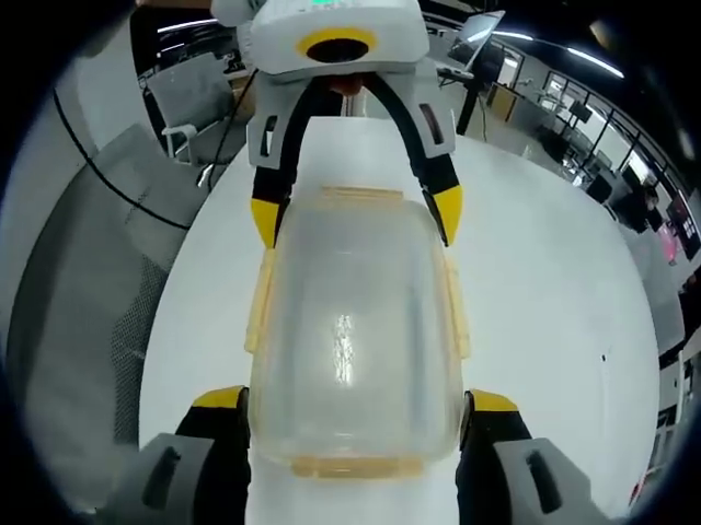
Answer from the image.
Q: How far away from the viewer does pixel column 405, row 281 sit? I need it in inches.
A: Approx. 6.2 in.
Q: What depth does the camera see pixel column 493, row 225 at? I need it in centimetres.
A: Approx. 26.5 cm.
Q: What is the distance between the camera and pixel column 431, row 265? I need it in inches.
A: Approx. 6.3 in.
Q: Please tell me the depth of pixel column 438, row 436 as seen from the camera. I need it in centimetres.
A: Approx. 10.4 cm.
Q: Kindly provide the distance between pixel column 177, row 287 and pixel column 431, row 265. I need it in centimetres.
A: Approx. 24.8 cm.
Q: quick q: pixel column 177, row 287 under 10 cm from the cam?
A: No.
